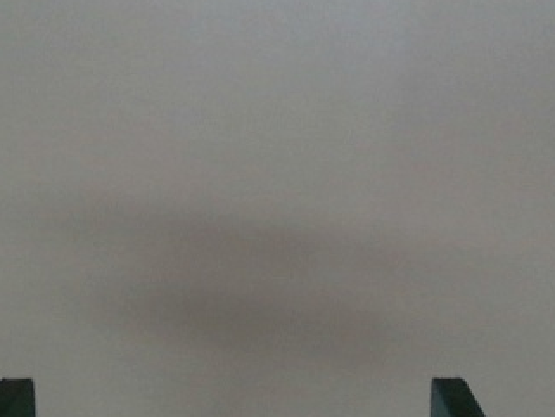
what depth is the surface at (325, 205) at roughly 24.6 inches
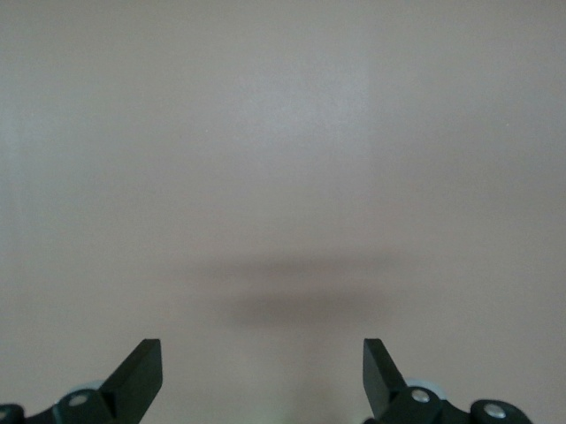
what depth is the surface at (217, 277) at roughly 24.0 inches
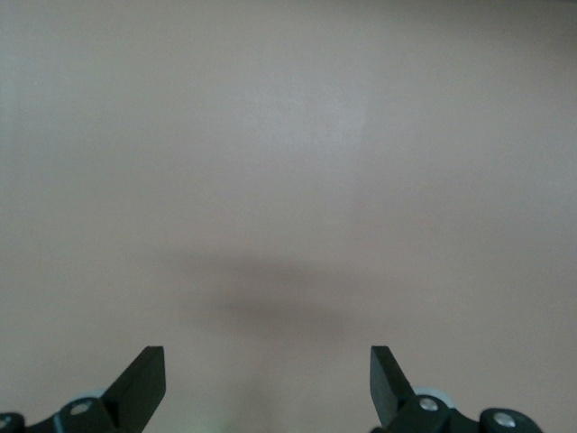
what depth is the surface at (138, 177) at roughly 24.4 inches
